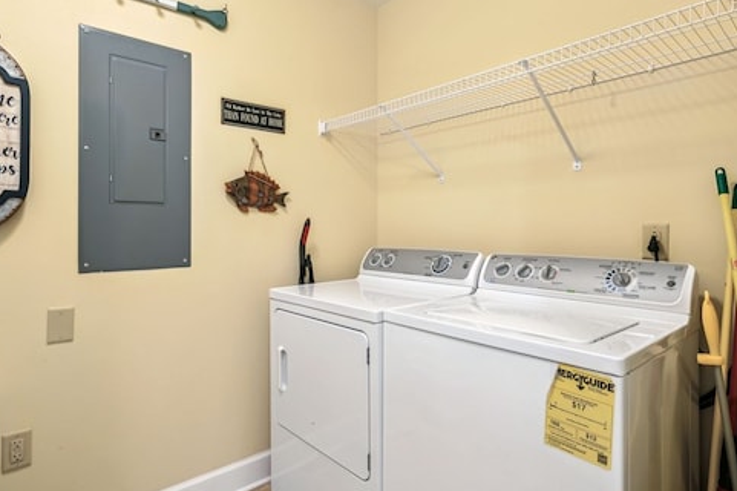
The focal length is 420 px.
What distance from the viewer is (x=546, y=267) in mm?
1599

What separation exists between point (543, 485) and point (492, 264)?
34.4 inches

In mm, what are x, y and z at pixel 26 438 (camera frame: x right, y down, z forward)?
(-1188, 665, 1454)

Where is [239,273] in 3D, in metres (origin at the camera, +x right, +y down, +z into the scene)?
(-0.61, 0.13, 1.99)

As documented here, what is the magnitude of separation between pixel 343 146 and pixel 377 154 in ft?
0.89

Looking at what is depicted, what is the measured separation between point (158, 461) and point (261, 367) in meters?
0.55

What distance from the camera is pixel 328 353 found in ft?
5.27

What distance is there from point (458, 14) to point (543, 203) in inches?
42.0

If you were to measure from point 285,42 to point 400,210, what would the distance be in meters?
1.09

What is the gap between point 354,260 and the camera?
8.12 ft

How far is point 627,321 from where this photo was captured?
1280 mm

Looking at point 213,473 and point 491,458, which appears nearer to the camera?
point 491,458

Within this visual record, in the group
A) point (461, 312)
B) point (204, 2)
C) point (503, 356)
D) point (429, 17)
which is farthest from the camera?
point (429, 17)

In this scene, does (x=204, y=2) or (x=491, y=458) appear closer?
(x=491, y=458)

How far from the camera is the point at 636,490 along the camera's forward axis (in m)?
0.99

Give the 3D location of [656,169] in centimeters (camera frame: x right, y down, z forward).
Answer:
(102, -27, 153)

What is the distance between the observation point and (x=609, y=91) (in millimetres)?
1626

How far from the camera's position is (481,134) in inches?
80.8

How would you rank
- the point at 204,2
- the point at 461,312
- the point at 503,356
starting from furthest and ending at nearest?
the point at 204,2 → the point at 461,312 → the point at 503,356

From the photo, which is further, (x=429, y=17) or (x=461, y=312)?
(x=429, y=17)

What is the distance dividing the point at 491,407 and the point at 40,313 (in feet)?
5.02

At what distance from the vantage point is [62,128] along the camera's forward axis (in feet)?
4.85

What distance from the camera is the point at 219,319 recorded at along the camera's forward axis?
6.32 feet
